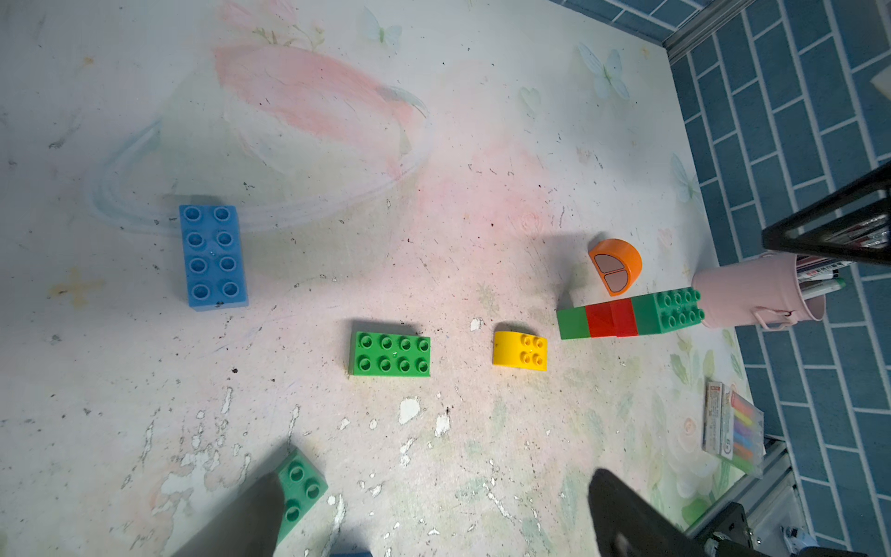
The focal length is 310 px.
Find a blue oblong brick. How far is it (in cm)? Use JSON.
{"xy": [214, 255], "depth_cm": 20.6}
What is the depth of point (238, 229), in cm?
21.4
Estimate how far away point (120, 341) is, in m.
0.194
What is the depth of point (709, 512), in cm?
44.0
